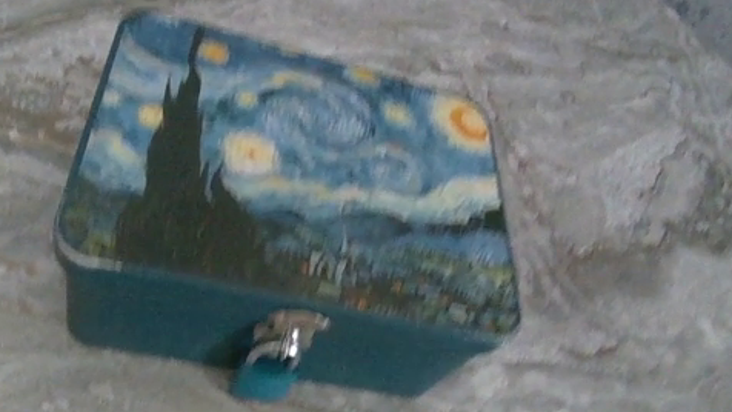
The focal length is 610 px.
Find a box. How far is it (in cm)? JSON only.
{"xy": [286, 169], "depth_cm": 23.7}
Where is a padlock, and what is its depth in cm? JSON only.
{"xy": [272, 358], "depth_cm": 24.6}
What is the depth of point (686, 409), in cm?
33.1
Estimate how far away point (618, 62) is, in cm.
51.2
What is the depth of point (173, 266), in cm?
20.0
